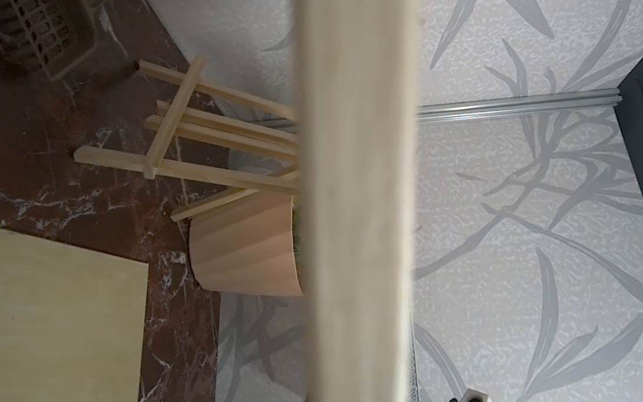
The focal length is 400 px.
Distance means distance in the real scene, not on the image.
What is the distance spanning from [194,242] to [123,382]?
0.777 ft

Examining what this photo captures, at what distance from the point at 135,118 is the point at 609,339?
0.930 meters

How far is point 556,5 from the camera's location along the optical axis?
669mm

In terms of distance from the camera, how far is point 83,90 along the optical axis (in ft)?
1.540

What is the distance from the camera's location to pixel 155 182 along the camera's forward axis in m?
0.613

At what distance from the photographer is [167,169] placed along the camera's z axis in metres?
0.466

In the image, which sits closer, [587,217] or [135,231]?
[135,231]

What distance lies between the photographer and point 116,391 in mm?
482

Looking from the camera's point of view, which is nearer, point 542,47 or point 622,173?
point 542,47

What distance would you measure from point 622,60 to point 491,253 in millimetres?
486

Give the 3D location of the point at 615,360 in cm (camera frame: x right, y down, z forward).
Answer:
(58.1, 29.3, 75.1)

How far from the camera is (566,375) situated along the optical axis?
0.761m

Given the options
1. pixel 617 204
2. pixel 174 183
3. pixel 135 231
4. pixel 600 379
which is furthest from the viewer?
pixel 617 204

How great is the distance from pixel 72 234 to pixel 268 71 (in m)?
0.506

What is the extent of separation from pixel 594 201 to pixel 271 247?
728 mm

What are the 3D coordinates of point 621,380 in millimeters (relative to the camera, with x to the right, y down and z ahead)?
(583, 324, 740)

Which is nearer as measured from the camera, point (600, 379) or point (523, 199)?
point (600, 379)

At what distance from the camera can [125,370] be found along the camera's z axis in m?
0.502

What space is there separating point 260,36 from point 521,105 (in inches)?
25.05

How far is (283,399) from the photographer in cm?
82.8

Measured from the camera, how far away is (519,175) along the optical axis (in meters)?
0.896

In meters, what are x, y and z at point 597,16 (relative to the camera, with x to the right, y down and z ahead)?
(0.518, -0.325, 0.688)

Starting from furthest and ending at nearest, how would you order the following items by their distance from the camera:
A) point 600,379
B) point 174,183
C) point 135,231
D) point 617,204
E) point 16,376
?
1. point 617,204
2. point 600,379
3. point 174,183
4. point 135,231
5. point 16,376
